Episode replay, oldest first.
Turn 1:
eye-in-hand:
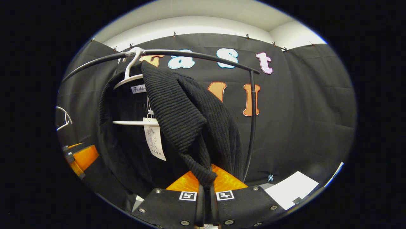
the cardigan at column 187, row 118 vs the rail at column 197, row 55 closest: cardigan
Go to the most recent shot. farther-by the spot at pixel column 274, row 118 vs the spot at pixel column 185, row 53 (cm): 61.4
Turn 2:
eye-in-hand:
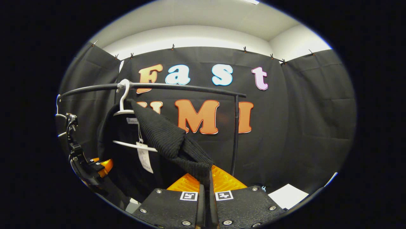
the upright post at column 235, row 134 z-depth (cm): 43.9
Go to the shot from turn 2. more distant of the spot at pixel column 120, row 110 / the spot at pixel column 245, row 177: spot at pixel column 245, row 177
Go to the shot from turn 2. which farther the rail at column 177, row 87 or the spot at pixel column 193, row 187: rail at column 177, row 87
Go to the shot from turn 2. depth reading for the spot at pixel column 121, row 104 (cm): 21.1
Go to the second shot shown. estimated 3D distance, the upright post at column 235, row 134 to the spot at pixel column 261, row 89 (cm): 75.0
